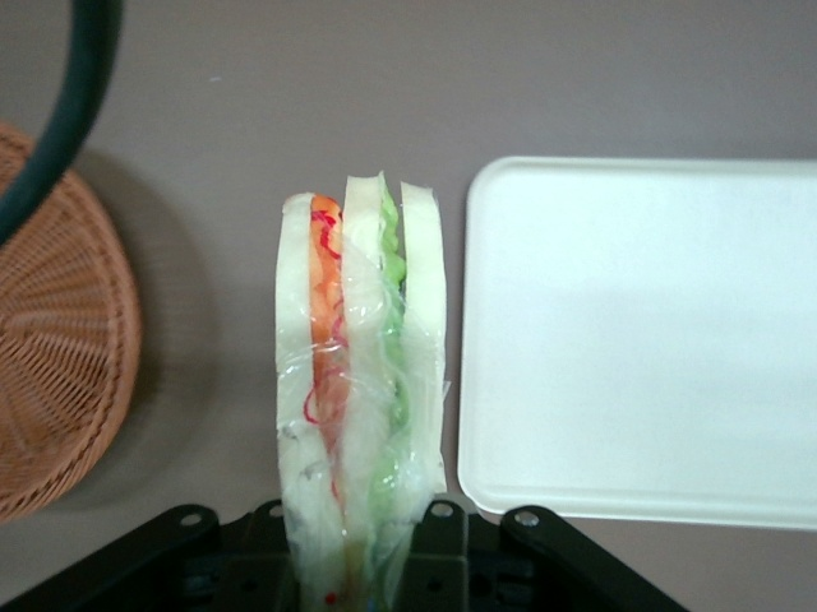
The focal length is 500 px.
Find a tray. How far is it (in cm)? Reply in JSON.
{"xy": [637, 346], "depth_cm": 36.6}
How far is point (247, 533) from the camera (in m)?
0.108
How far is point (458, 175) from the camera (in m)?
0.364
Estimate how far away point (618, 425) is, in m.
0.372
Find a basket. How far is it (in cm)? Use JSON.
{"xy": [58, 358], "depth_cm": 37.5}
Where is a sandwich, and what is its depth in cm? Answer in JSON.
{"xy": [361, 394], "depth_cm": 11.5}
